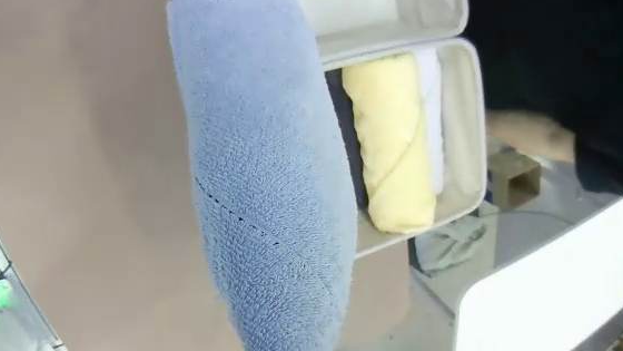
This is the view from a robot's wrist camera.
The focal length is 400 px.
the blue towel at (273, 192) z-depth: 11.6 centimeters.
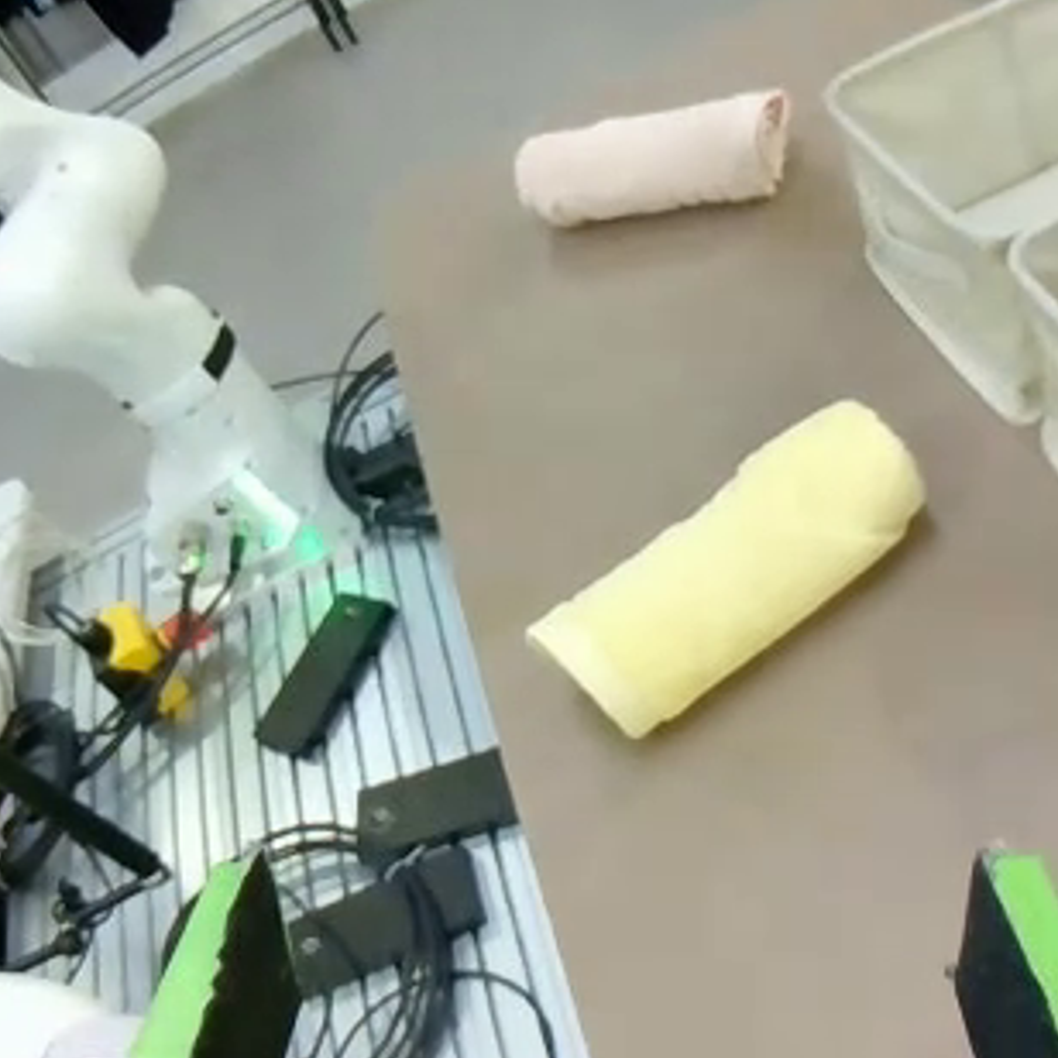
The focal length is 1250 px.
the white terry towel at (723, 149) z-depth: 91.9 centimeters.
